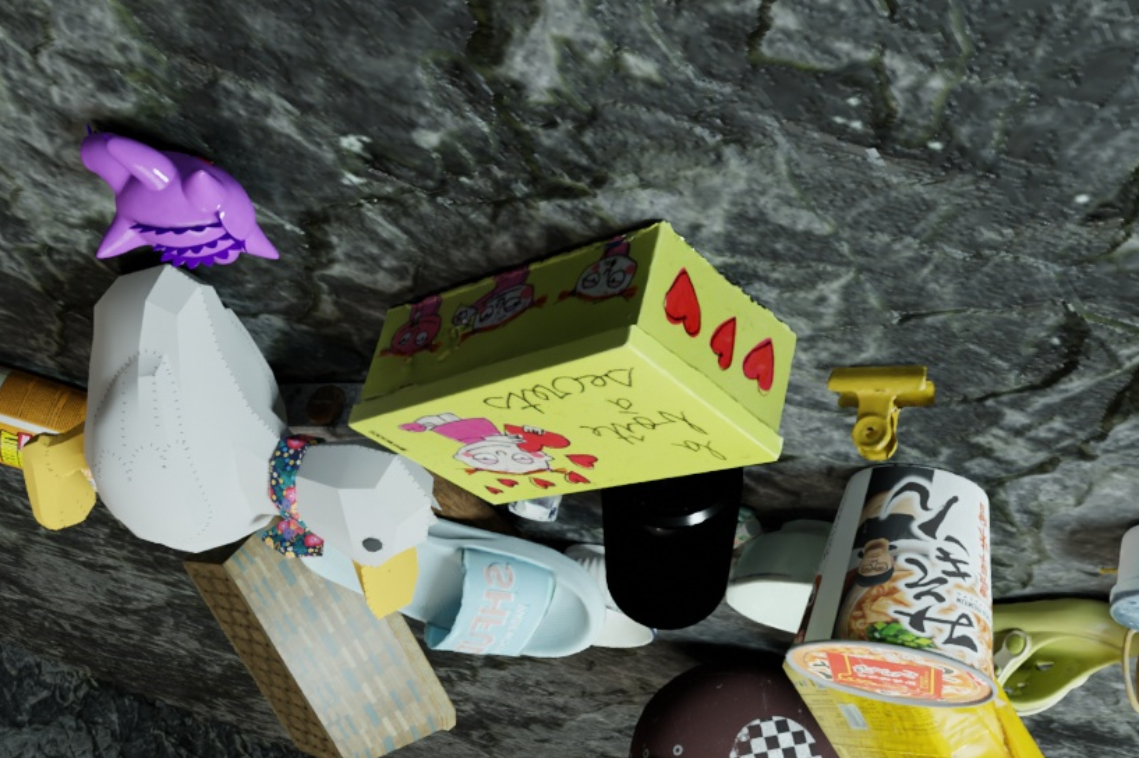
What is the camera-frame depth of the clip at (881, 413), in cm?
67.3
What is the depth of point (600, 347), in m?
0.647
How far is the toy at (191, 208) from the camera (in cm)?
63.8
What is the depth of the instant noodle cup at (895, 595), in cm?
78.7
